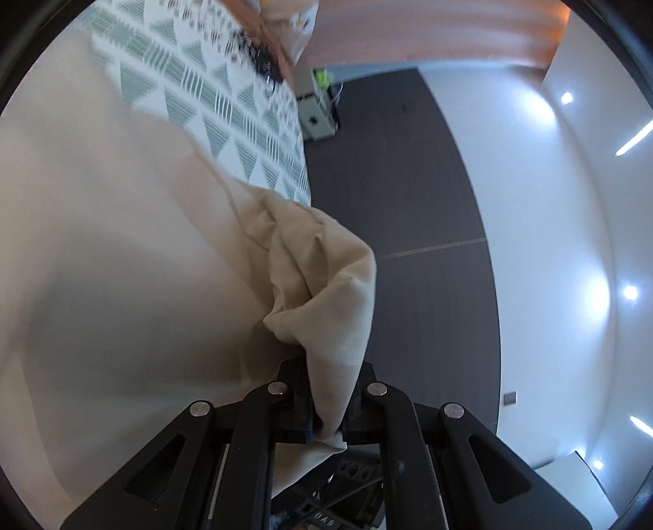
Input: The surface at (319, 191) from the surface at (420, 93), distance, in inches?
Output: roughly 39.5 inches
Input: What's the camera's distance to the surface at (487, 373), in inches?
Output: roughly 44.2 inches
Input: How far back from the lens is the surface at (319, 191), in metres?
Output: roughly 1.468 metres
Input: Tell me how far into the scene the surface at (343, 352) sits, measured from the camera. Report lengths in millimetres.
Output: roughly 68 millimetres
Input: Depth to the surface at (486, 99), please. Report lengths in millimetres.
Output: roughly 1131 millimetres
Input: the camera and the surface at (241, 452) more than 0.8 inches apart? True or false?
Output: true
